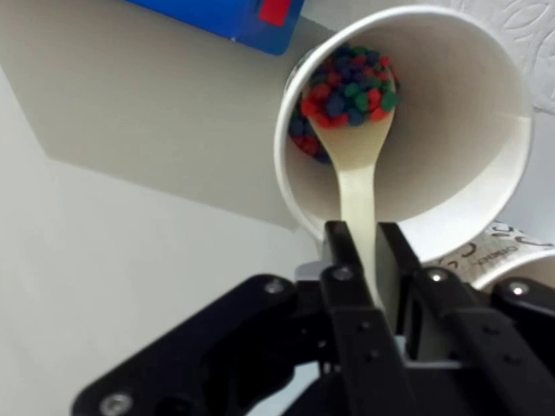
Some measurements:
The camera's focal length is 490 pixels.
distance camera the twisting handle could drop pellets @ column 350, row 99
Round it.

I'd say 19 centimetres.

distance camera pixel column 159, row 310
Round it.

I'd say 30 centimetres.

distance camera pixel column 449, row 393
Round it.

I'd say 9 centimetres.

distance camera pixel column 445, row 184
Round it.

I'd say 20 centimetres.

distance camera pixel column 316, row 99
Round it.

I'd say 19 centimetres.

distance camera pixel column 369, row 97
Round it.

I'd say 19 centimetres.

